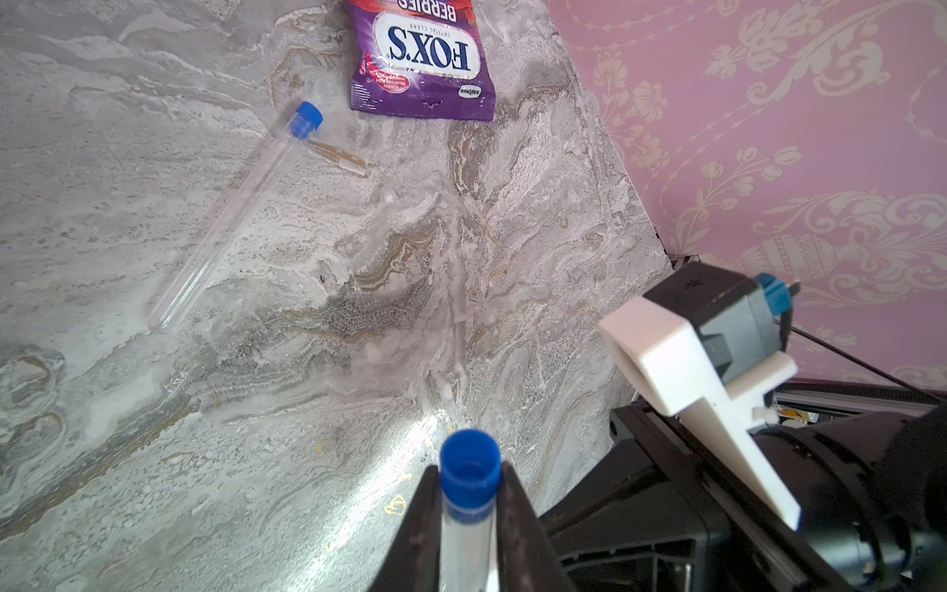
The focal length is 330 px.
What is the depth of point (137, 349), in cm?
18.1
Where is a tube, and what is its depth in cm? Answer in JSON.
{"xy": [179, 299], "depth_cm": 19.2}
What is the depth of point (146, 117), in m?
0.190
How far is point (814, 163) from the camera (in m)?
0.392
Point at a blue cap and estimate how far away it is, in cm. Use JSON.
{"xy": [468, 451], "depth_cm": 8.6}
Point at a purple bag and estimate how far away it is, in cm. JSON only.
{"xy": [422, 75], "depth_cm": 26.2}
